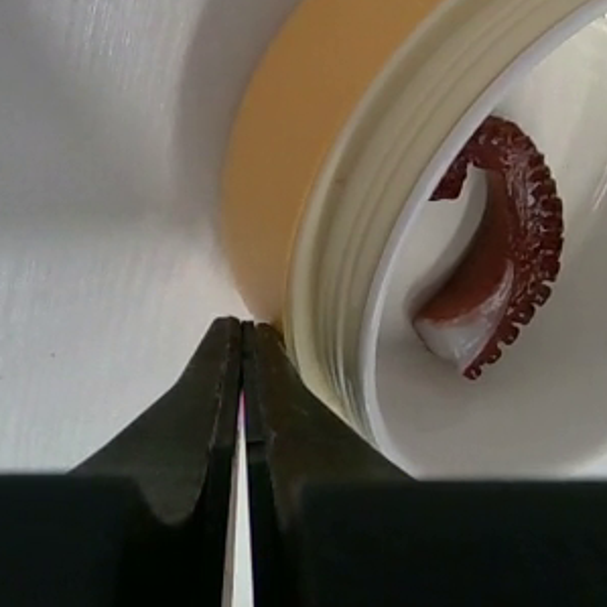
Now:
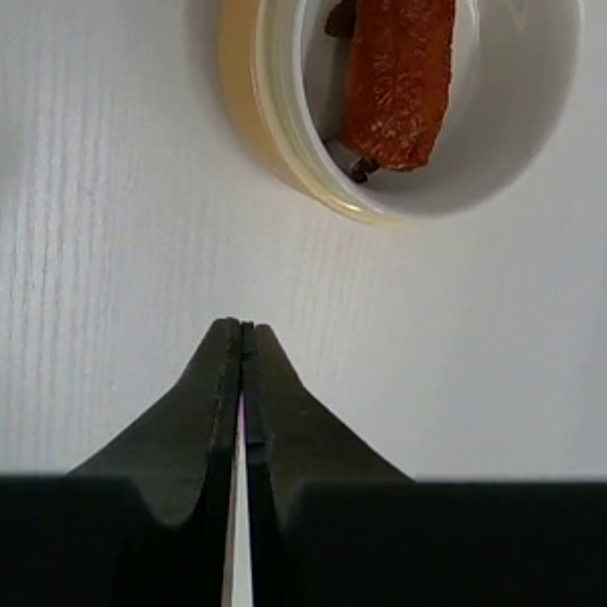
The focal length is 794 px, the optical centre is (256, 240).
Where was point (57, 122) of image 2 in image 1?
out of view
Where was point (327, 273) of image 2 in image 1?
hidden
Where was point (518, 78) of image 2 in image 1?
out of view
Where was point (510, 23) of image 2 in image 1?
out of view
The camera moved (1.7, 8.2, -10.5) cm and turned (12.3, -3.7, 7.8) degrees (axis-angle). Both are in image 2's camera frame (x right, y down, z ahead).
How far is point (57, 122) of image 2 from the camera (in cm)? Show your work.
Same point in image 1: out of view, so can't triangulate
Estimated depth: about 25.0 cm
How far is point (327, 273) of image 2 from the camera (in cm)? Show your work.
Same point in image 1: hidden, so can't triangulate
Estimated depth: about 30.5 cm
